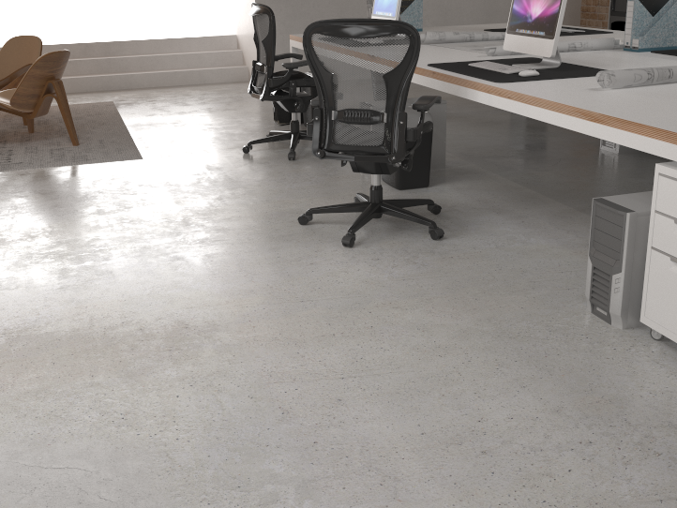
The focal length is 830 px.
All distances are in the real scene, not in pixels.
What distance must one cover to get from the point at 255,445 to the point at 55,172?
12.7 feet

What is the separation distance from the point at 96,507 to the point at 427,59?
11.5ft

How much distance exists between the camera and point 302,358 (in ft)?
9.68

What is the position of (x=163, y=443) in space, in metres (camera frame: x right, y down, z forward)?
(-0.51, 0.56, 2.44)

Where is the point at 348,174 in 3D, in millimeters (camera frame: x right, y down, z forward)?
(64, -524, 5475)

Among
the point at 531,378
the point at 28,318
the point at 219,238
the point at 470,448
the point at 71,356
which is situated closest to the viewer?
the point at 470,448

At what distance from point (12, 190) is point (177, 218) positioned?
138 cm

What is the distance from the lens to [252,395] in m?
2.70

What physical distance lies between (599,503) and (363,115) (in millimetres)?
2296

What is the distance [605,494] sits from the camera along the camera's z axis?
7.19ft

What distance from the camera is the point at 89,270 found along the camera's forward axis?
151 inches

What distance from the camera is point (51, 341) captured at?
3.11 meters

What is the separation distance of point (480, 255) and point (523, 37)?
4.20 feet

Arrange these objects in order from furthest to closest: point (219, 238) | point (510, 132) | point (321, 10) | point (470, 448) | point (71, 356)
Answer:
point (321, 10), point (510, 132), point (219, 238), point (71, 356), point (470, 448)

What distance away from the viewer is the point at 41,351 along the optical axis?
3.03 m

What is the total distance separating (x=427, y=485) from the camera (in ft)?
7.33

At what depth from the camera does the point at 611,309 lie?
3139 mm

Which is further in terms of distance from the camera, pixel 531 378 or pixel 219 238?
pixel 219 238

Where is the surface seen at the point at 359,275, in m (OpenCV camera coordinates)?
(0.09, 0.09, 3.72)

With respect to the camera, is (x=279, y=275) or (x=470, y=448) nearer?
(x=470, y=448)

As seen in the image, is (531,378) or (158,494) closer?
(158,494)

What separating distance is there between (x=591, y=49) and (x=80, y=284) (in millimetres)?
3400

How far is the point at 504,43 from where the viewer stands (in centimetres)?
457
